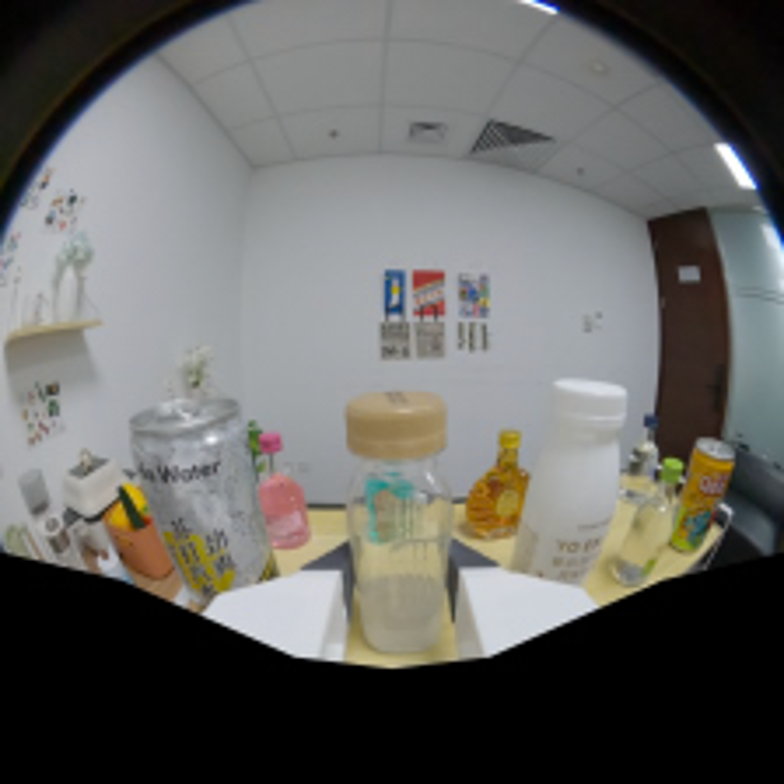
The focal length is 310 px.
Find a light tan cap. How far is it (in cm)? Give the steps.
Location: (383, 425)
Endpoints: (348, 425), (446, 425)
Size in pixels = 446 - 348 = 98 px
Actual size ≈ 2.9 cm
Depth = focal length × actual size / size in pixels = 310 × 2.9 / 98 = 9.2 cm
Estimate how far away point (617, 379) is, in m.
2.045
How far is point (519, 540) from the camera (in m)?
0.143
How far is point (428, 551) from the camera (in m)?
0.094
